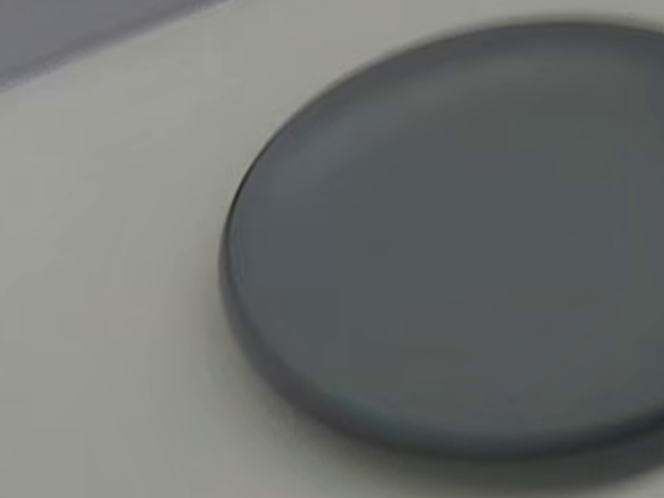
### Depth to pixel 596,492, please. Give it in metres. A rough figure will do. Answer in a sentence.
The range from the camera to pixel 596,492 is 0.33 metres.

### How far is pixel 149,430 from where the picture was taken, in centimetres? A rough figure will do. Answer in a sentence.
The distance from the camera to pixel 149,430 is 39 centimetres.

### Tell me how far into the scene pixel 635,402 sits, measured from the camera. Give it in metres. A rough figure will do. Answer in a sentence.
Looking through the camera, pixel 635,402 is about 0.33 metres away.

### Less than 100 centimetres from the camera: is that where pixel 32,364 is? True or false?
true

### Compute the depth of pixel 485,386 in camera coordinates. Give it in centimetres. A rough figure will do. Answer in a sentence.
From the lens, pixel 485,386 is about 36 centimetres away.

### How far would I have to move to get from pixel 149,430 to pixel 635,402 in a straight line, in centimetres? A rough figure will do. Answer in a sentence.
Measured in 3D, the distance from pixel 149,430 to pixel 635,402 is 17 centimetres.

